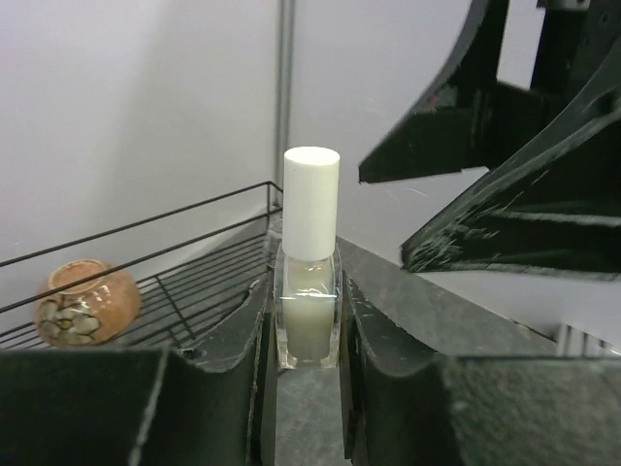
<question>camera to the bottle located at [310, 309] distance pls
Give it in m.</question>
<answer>0.113</answer>
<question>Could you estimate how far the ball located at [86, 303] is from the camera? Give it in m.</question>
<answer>0.468</answer>
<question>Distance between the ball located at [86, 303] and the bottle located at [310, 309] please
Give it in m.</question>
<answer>0.458</answer>
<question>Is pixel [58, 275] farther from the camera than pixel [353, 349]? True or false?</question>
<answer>True</answer>
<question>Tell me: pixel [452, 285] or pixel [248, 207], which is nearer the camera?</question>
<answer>pixel [452, 285]</answer>
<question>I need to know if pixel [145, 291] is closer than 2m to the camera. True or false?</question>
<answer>True</answer>
